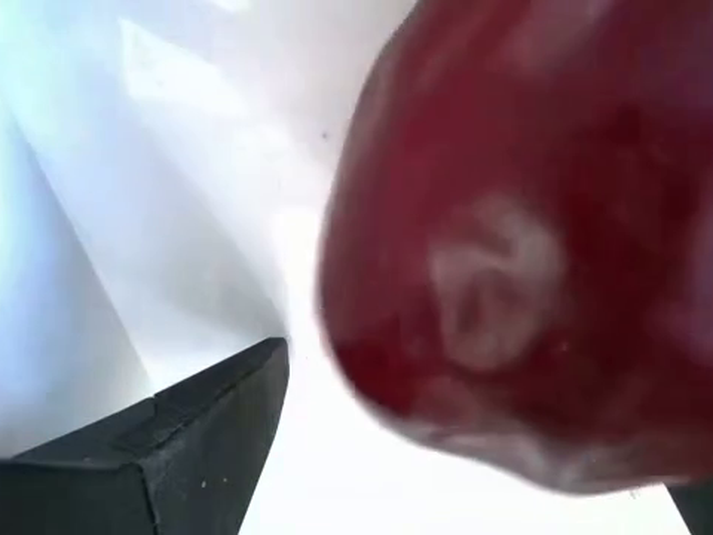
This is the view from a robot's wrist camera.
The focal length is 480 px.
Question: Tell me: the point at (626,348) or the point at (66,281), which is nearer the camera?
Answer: point at (626,348)

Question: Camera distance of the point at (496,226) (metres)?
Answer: 0.066

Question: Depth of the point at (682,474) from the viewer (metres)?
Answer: 0.069

